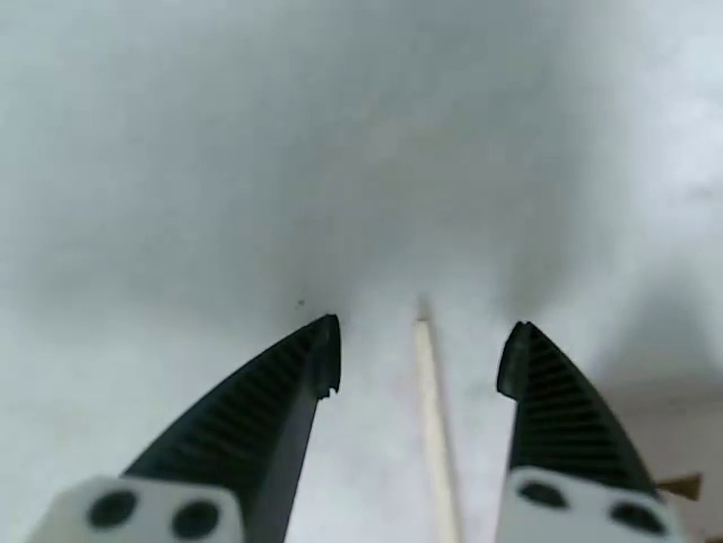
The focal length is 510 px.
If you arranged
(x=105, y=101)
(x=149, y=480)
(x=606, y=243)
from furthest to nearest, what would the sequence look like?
(x=606, y=243) > (x=105, y=101) > (x=149, y=480)

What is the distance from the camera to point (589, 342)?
0.472 ft

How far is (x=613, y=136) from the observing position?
5.04 inches

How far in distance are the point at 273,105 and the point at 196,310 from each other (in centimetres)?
5.3

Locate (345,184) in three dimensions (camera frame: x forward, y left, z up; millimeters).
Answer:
(123, 6, 21)

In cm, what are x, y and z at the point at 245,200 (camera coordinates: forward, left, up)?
(12.1, 3.0, 1.7)

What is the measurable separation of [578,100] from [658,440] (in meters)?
0.094

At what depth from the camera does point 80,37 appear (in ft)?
0.354

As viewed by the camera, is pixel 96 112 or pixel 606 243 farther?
pixel 606 243

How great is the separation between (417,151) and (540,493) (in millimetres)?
79

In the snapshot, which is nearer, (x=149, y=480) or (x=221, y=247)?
(x=149, y=480)

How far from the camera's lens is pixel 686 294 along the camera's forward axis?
14.4 cm

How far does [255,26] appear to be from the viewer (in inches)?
4.38

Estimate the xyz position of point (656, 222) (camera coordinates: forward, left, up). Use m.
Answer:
(0.136, -0.076, 0.013)

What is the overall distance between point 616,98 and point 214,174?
9.9 centimetres

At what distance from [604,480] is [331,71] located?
0.320 ft

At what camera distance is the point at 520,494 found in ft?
0.258

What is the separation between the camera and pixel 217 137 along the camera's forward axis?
117 mm

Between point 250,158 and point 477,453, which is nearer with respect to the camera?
point 250,158

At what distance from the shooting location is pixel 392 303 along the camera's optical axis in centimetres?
13.3

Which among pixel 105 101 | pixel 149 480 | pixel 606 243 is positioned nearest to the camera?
pixel 149 480

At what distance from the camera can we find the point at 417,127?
0.121 metres
